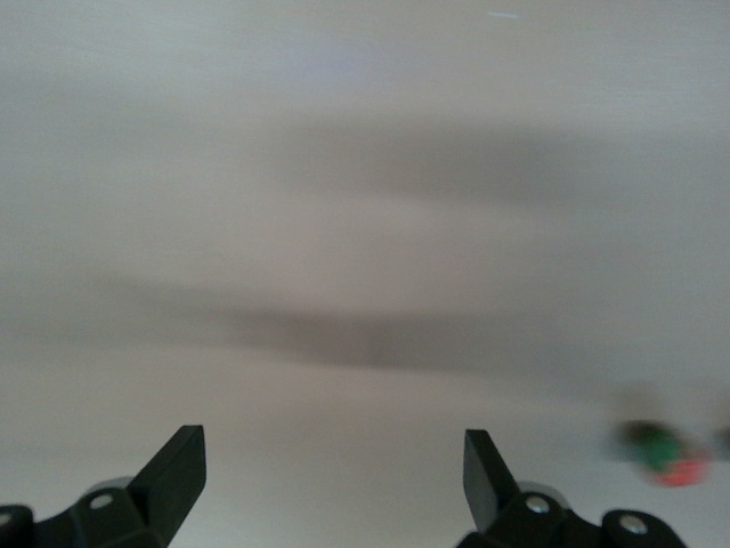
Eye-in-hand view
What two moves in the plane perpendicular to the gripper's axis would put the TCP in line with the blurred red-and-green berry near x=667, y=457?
Right: 19.1 centimetres, down: 6.0 centimetres.
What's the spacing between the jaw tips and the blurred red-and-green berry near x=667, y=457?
Roughly 22.0 centimetres.
